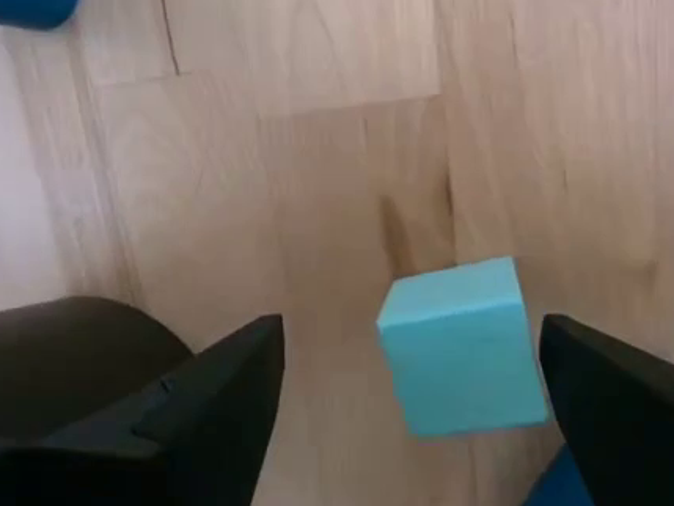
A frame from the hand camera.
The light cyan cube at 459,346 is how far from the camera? 10.0 centimeters.
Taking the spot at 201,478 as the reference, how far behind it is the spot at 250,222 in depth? 6.8 centimeters.
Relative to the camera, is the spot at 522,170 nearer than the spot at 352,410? Yep.
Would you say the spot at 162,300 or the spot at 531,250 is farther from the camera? The spot at 162,300.
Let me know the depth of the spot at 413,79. 11.8 centimeters.
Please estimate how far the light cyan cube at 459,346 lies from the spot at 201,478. 5.4 centimeters.
